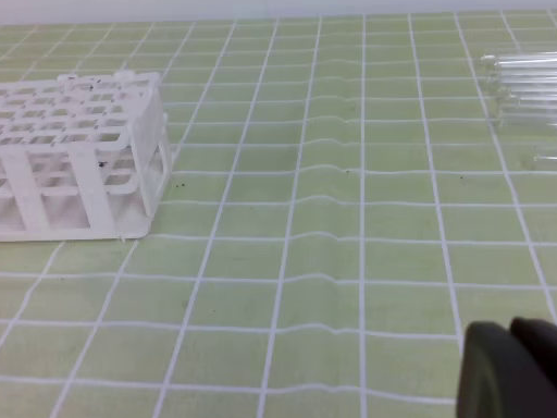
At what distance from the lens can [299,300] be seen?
352 millimetres

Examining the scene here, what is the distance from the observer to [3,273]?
38.8cm

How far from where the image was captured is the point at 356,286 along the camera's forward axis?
14.19 inches

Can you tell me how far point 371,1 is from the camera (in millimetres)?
754

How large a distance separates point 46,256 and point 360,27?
45.2 centimetres

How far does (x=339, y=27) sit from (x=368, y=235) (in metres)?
0.388

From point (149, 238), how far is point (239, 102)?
0.201m

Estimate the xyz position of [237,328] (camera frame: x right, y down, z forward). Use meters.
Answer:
(-0.021, 0.062, 0.339)

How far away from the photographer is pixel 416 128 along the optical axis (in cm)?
51.3

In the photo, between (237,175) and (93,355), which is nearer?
(93,355)

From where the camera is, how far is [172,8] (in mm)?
777

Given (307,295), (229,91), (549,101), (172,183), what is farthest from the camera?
(229,91)

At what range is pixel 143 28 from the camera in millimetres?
763

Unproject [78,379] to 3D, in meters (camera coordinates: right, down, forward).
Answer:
(-0.097, 0.083, 0.316)

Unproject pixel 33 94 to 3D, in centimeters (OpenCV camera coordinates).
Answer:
(-16.6, -7.8, 44.9)

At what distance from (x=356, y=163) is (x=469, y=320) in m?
0.167

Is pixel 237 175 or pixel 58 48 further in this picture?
pixel 58 48

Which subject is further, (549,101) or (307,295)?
(549,101)

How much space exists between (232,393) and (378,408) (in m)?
0.066

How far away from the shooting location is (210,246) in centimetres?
39.8

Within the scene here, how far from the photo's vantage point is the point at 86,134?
1.280 feet

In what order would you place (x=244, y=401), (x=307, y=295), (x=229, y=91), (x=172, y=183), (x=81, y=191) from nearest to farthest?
1. (x=244, y=401)
2. (x=307, y=295)
3. (x=81, y=191)
4. (x=172, y=183)
5. (x=229, y=91)

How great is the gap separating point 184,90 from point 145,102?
0.603 feet
